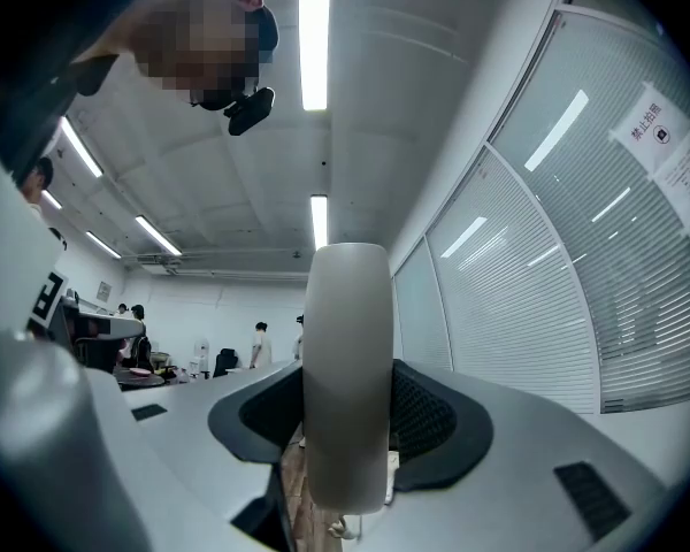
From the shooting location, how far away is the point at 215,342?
10.448 feet

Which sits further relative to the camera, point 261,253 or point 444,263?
point 261,253

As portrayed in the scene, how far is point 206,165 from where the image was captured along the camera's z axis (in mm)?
2093

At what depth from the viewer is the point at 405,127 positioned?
1694 mm

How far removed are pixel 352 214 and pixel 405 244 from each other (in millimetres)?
1328

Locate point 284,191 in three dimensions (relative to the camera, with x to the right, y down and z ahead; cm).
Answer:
(-105.2, -146.9, 278.0)

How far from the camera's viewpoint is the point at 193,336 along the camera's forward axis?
3.139 metres

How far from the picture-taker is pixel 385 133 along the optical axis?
5.952 ft

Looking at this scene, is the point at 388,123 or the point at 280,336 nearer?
the point at 388,123

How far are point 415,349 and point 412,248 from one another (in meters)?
1.239

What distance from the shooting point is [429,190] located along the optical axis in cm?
164.7

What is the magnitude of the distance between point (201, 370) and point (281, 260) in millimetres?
3078

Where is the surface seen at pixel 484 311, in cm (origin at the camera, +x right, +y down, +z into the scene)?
(94.7, 23.7, 97.6)

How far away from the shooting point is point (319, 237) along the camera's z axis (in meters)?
2.576

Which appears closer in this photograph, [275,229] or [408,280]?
[408,280]

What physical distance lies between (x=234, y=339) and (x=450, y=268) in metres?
4.079

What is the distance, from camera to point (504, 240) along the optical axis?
0.821m
